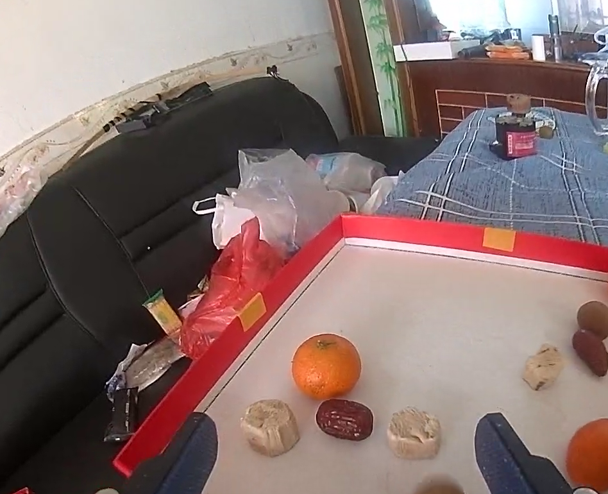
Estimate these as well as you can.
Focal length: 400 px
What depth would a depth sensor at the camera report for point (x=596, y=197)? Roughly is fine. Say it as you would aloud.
Thirteen inches.
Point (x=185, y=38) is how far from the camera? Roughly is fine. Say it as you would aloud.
Forty-seven inches.
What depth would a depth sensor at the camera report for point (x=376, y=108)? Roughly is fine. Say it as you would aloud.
Sixty-one inches.
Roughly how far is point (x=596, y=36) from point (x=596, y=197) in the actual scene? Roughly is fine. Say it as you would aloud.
Thirty-seven inches.
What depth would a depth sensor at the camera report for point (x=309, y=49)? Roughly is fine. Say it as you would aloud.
Sixty-one inches.
